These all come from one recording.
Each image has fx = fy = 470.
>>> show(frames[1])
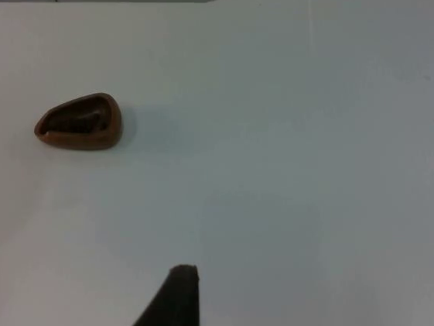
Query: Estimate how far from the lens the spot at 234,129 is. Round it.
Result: Roughly 21 inches.
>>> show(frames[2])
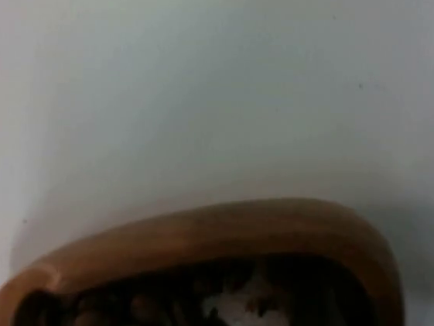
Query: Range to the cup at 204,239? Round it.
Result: Looks like 4 inches.
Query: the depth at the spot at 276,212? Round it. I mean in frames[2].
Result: Roughly 4 inches.
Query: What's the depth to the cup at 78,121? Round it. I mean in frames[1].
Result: Its depth is about 22 inches.
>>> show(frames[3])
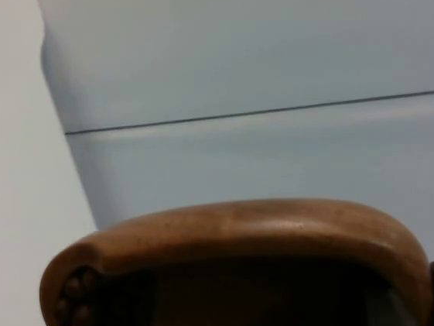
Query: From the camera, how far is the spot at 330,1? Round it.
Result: It's about 17 inches away.
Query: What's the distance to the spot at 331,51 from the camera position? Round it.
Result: Somewhere near 18 inches.
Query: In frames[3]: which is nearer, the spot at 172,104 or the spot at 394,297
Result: The spot at 394,297 is the nearer one.
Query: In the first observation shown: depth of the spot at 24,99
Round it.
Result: Its depth is about 23 inches.
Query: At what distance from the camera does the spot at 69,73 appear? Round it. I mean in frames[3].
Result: Estimated at 22 inches.
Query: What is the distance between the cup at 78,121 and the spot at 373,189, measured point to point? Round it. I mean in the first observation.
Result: Estimated: 13 inches.
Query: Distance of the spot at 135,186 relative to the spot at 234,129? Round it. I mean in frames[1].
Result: Around 5 inches.
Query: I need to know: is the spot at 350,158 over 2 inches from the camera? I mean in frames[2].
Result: yep
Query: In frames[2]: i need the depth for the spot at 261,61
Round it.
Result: Its depth is about 5 inches.
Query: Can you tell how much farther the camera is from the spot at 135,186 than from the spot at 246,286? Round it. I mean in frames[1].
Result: My estimate is 3 inches.
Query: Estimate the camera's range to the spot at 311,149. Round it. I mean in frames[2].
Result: 5 inches, roughly.
